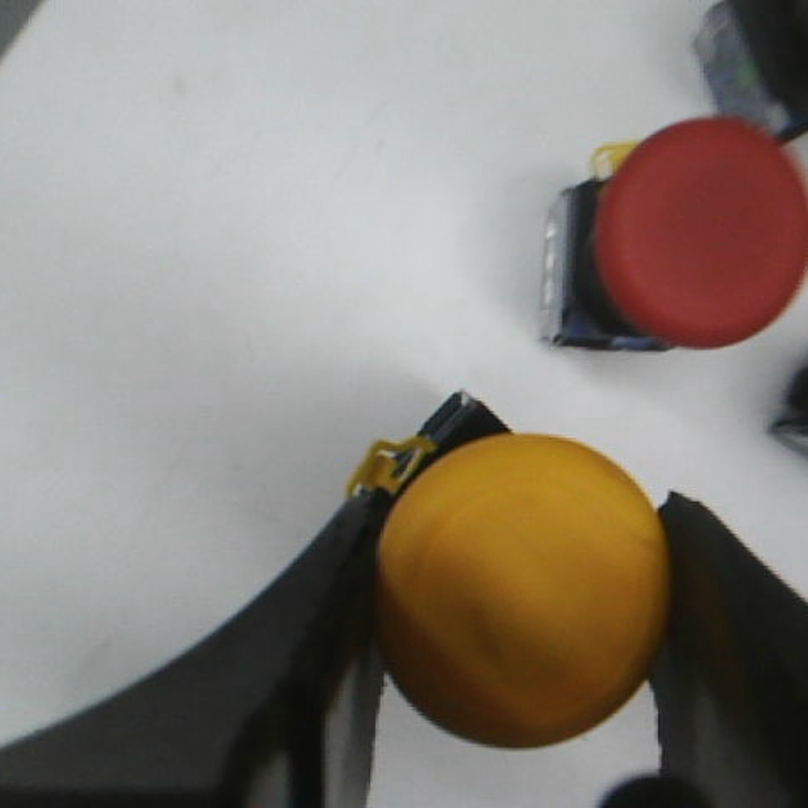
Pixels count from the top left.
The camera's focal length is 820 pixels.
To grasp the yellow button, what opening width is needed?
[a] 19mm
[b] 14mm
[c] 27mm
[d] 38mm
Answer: d
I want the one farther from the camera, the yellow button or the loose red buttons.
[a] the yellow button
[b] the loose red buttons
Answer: b
